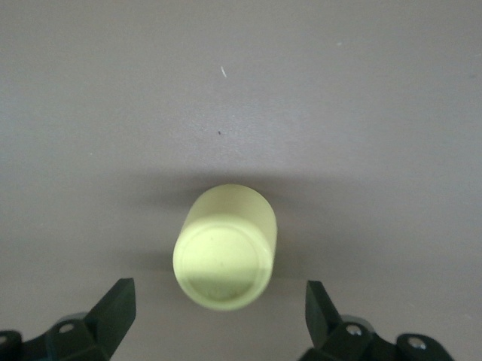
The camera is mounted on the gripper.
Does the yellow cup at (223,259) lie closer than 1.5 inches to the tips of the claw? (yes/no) yes
